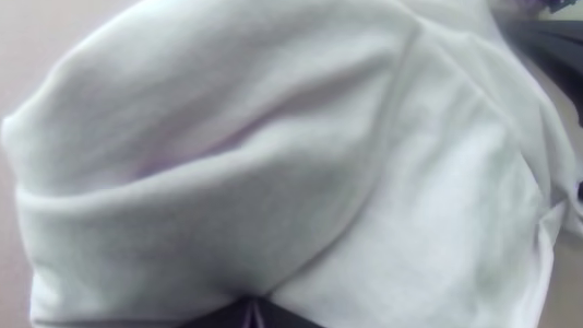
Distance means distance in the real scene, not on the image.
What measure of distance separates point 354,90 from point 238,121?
38 millimetres

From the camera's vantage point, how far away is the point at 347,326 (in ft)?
0.32

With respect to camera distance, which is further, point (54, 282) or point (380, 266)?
point (380, 266)

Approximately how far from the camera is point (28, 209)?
2.97 inches

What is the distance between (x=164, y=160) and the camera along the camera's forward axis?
0.296 feet

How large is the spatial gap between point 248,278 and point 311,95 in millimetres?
52

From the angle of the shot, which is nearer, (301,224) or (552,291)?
(301,224)

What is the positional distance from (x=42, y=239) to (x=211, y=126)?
5.2cm

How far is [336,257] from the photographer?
0.343ft

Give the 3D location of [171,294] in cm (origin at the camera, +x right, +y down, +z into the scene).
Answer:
(-3.0, 3.2, 8.6)

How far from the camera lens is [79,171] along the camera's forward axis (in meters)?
0.08

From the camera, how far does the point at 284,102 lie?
10.0 cm

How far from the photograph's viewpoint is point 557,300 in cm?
16.0

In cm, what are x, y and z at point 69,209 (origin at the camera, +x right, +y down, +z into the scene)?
(-5.1, 0.9, 7.6)

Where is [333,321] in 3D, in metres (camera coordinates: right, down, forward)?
(0.013, 0.044, 0.099)

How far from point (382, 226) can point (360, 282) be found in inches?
0.71

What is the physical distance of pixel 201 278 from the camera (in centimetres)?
8.9

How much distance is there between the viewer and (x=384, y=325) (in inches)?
3.91

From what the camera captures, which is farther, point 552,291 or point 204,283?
point 552,291

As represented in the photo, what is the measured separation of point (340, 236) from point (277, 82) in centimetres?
4.7

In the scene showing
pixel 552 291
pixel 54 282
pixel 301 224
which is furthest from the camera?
pixel 552 291

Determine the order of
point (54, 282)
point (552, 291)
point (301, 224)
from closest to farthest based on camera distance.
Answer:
point (54, 282)
point (301, 224)
point (552, 291)
